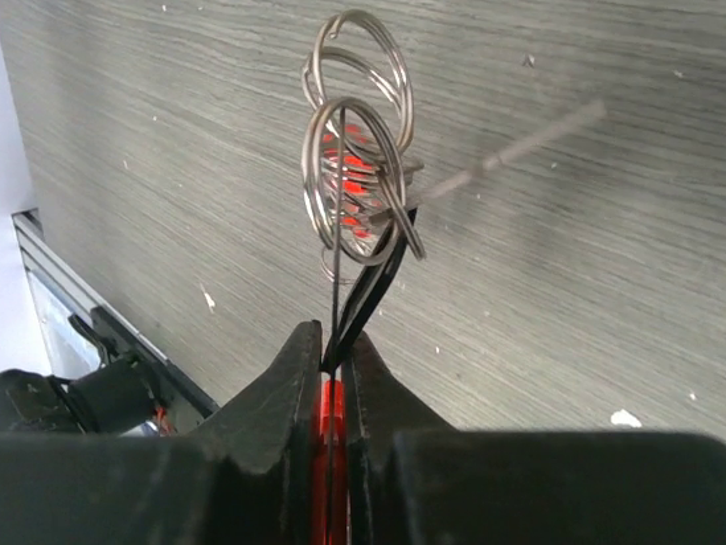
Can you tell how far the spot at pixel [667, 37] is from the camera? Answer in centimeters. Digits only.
16.0
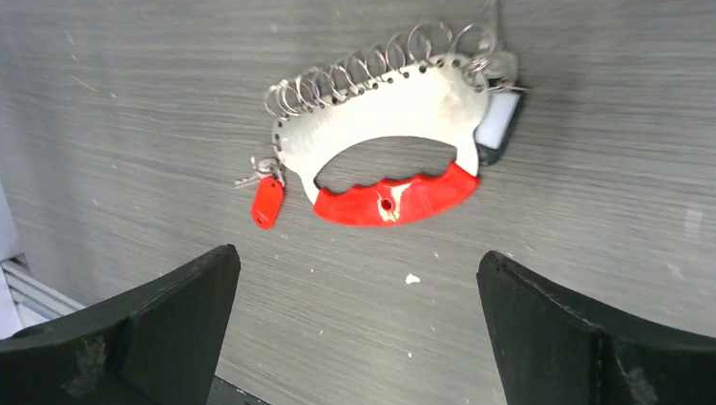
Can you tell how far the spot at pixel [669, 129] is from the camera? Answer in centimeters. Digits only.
17.8
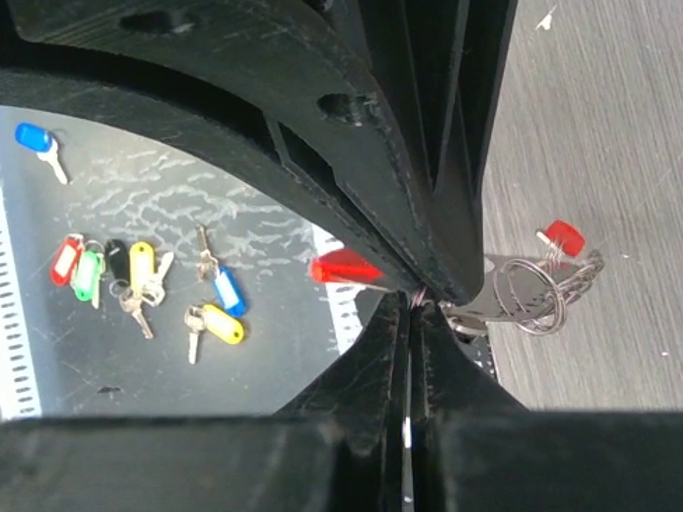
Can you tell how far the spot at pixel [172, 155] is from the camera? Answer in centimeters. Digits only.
58.1
